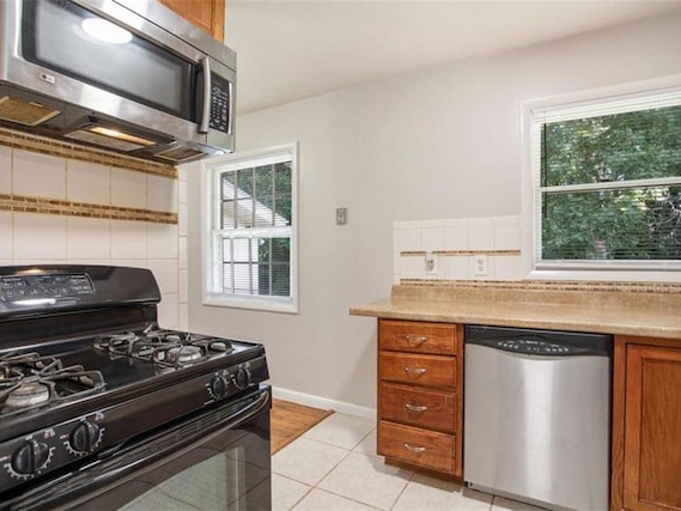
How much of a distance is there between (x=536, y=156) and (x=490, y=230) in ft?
1.66

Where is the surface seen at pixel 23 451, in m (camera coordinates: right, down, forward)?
(-0.56, 0.35, 0.69)

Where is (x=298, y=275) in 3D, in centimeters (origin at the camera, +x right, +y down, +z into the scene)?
(-33, 16, 299)

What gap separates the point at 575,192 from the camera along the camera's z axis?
84.3 inches

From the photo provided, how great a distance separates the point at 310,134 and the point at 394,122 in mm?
688

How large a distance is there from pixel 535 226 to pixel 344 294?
1.35 meters

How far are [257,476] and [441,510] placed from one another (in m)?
1.01

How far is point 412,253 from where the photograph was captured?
253 cm

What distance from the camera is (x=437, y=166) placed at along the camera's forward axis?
2.46 m

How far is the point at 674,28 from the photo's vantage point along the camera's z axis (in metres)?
1.89

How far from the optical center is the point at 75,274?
1.25 metres

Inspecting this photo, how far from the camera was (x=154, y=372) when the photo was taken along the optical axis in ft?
3.17

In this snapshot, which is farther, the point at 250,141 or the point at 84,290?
the point at 250,141

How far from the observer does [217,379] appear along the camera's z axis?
1070 millimetres

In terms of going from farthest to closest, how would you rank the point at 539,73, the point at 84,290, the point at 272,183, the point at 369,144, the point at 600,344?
the point at 272,183, the point at 369,144, the point at 539,73, the point at 600,344, the point at 84,290

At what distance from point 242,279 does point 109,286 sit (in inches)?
84.0

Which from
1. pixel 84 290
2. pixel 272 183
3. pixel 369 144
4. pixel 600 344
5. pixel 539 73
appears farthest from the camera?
pixel 272 183

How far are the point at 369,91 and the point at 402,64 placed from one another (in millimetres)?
332

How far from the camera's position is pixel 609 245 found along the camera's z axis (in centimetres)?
206

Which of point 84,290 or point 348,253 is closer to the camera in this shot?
point 84,290

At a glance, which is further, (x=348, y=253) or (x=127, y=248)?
(x=348, y=253)

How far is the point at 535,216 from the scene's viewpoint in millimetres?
2217

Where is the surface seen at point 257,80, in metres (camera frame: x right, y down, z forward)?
(-0.58, -1.23, 2.69)
